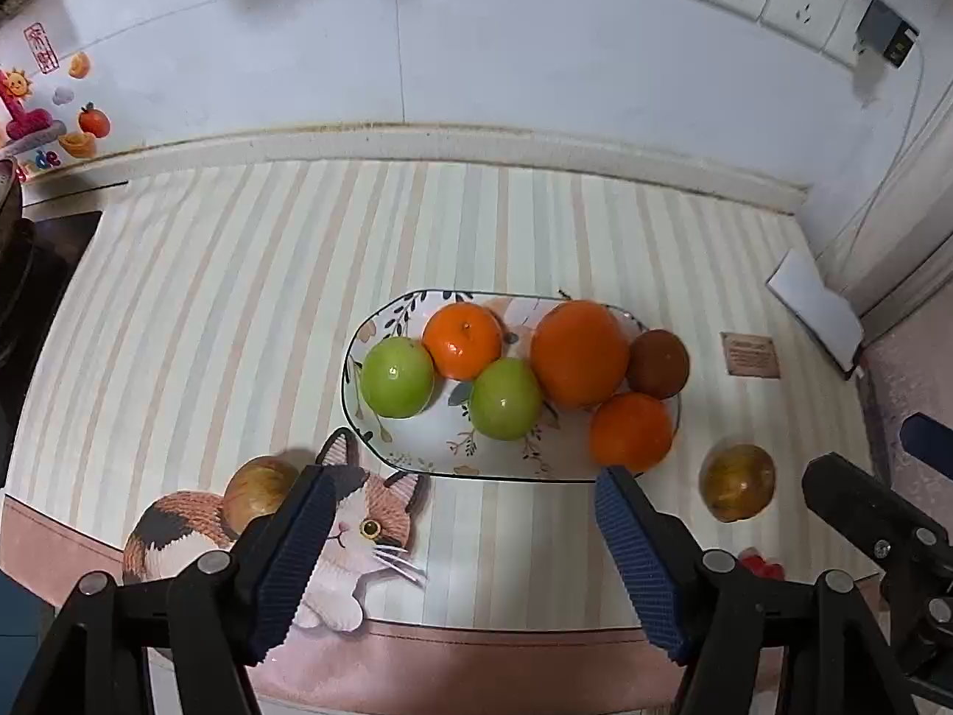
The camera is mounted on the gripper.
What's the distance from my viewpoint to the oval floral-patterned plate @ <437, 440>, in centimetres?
The camera is 35.4 centimetres from the oval floral-patterned plate @ <437, 440>.
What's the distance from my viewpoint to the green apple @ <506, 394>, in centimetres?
The camera is 31.9 centimetres from the green apple @ <506, 394>.
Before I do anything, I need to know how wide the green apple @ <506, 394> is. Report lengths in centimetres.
Probably around 5.2 centimetres.
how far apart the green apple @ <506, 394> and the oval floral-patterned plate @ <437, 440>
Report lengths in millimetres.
Around 74 millimetres.
